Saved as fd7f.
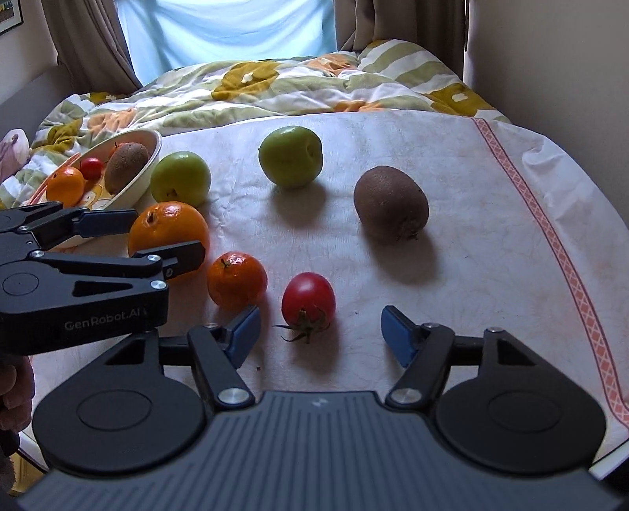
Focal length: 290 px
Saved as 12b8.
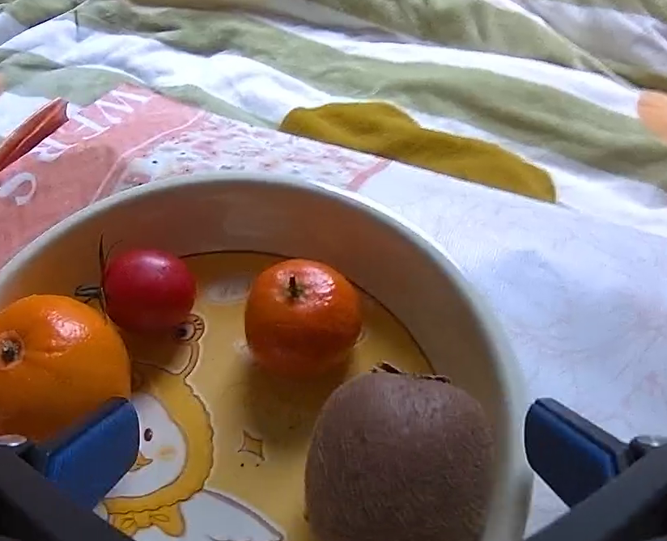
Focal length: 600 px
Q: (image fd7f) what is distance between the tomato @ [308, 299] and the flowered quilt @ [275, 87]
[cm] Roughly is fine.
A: 81
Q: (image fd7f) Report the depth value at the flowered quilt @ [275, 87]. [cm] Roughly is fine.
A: 79
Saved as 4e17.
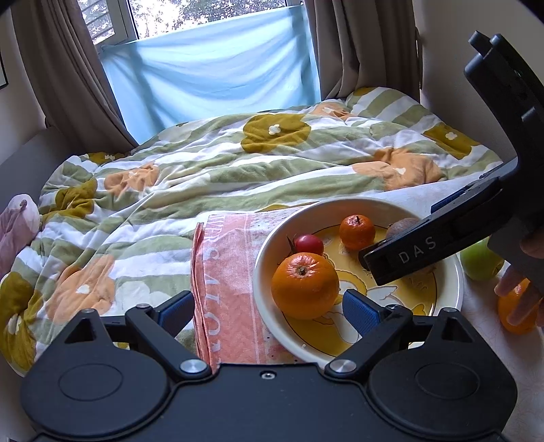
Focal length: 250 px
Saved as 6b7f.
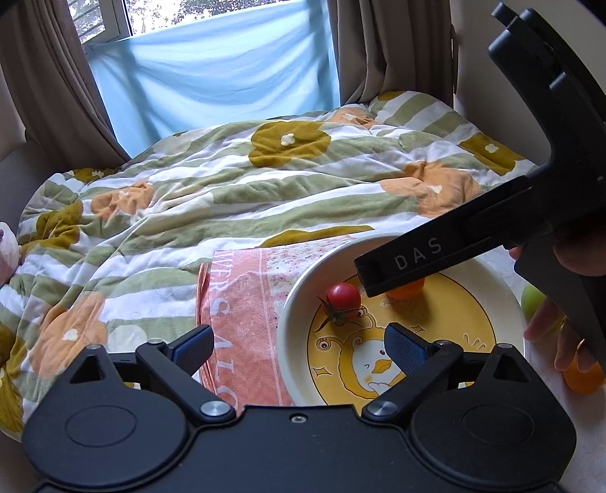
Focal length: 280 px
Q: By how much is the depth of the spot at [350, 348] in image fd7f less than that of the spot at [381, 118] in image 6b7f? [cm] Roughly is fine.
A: 85
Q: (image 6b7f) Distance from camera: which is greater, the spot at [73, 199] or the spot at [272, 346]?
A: spot at [73, 199]
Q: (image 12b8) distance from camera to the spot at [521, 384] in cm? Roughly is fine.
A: 17
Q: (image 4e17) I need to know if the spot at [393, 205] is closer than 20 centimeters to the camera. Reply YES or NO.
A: NO
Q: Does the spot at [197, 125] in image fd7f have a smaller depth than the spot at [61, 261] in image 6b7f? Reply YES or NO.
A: NO
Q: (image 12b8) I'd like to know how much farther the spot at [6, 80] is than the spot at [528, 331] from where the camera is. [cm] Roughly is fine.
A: 45
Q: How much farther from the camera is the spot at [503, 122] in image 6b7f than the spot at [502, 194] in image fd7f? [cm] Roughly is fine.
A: 64
